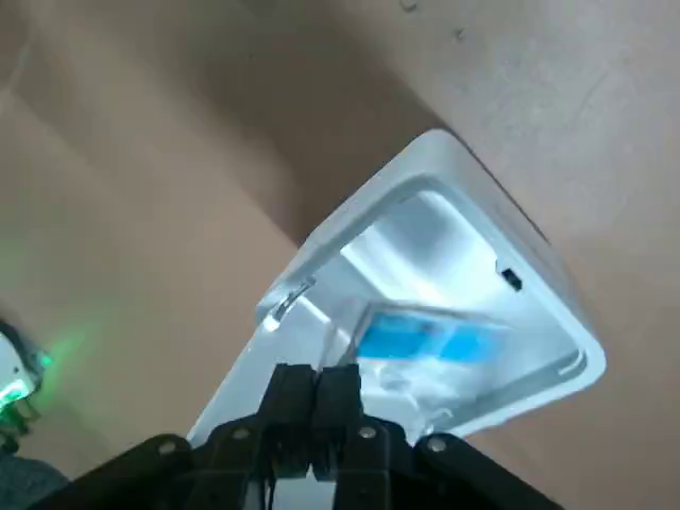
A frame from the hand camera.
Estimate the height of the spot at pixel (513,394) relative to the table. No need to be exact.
Approx. 4 inches.
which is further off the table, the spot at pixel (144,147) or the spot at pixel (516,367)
The spot at pixel (516,367).
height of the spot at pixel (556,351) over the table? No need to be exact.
Approx. 4 inches.
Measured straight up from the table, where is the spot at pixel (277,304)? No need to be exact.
Approx. 5 inches.
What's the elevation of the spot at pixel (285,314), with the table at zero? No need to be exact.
Approx. 5 inches.
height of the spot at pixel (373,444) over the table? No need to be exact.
Approx. 9 inches.
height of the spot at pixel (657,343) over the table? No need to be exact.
Approx. 0 inches.
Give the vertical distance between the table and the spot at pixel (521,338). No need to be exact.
Approx. 3 inches.
